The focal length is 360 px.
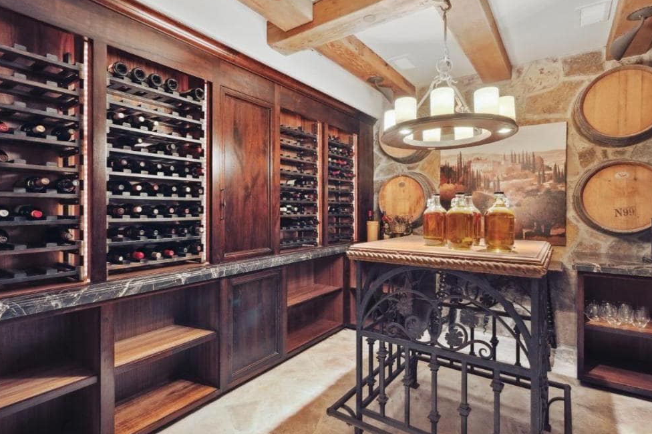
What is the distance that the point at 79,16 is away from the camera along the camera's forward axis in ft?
6.39

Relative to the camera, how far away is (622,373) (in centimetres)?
288

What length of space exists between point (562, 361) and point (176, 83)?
13.3ft

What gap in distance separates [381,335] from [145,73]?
89.8 inches

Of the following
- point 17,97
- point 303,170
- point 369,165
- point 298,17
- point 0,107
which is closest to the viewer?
point 0,107

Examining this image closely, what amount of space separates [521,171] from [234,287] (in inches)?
124

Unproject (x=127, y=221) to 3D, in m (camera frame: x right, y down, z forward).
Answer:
(-1.21, 0.03, 2.19)

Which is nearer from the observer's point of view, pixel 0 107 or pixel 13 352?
pixel 0 107

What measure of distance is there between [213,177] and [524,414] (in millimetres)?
2737

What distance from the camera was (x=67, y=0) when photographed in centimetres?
190

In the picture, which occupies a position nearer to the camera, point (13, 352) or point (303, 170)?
point (13, 352)

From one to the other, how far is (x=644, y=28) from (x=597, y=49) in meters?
0.69

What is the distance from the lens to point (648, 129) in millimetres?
3051

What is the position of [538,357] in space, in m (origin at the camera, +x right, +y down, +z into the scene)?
(0.92, 0.61, 1.54)

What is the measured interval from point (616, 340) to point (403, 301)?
2.50 meters

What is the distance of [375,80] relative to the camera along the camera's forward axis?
430cm

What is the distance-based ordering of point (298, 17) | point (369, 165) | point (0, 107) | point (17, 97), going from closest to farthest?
point (0, 107)
point (17, 97)
point (298, 17)
point (369, 165)

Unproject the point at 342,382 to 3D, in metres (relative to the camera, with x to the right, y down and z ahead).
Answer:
(0.13, 1.34, 2.89)

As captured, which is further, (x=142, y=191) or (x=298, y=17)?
(x=298, y=17)

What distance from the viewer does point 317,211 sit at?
390cm

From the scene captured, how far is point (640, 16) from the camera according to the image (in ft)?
8.69

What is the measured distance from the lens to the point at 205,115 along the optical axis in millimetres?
2670

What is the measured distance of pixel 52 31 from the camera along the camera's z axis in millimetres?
2037
